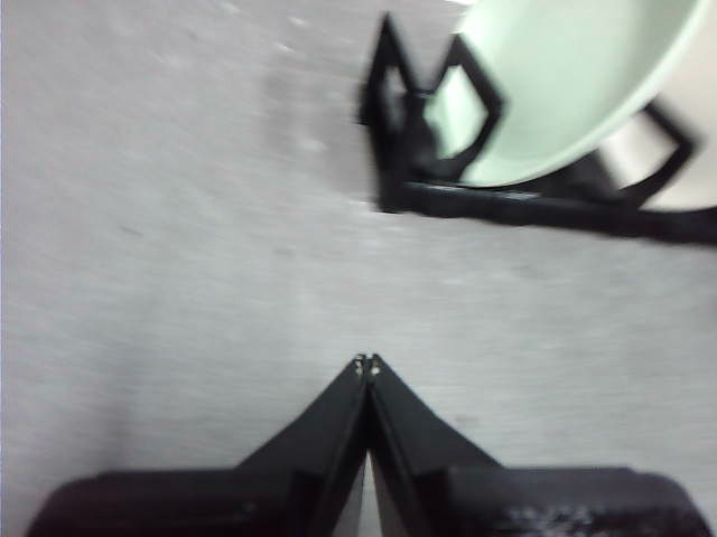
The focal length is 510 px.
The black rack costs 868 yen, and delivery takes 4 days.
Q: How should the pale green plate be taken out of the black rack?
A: Grip its edge and lift gently
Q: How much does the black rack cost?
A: 868 yen
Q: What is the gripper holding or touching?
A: The gripper isn't holding anything.
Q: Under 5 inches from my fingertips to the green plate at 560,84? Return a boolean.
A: false
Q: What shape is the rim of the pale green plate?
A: Round and curved
